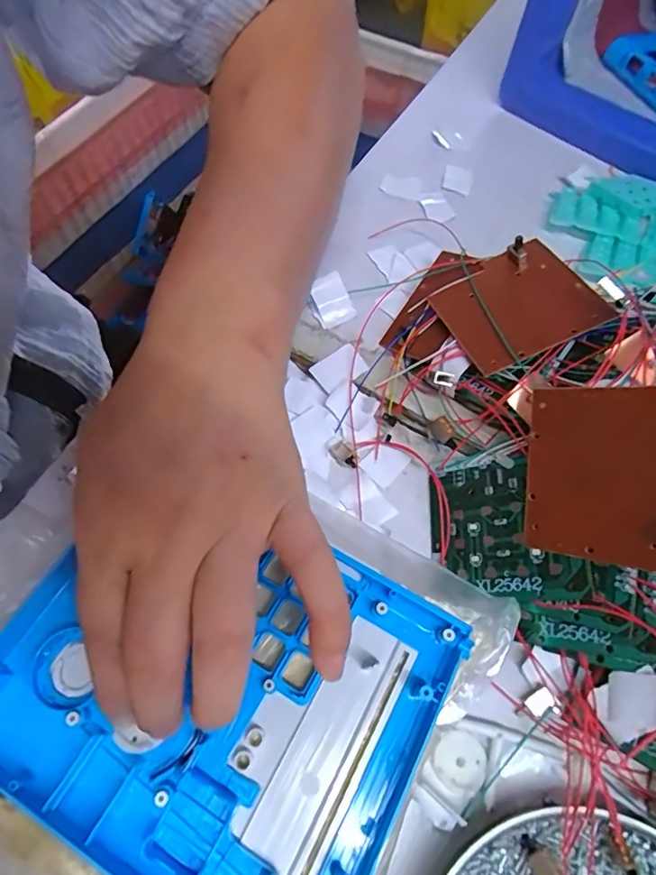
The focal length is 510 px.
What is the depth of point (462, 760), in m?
0.22
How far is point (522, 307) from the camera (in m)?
0.27
